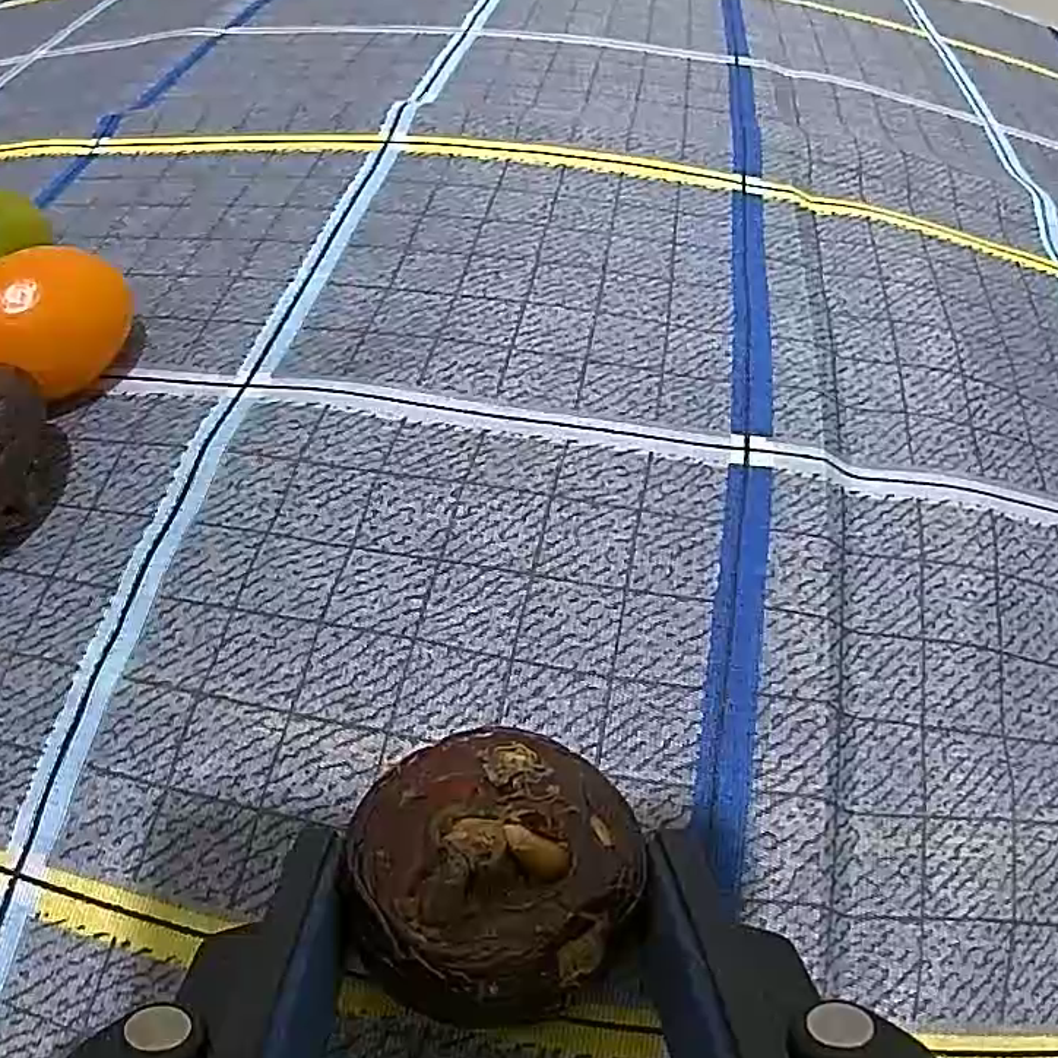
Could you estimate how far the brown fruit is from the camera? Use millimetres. It's about 103 mm away.
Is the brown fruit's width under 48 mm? yes
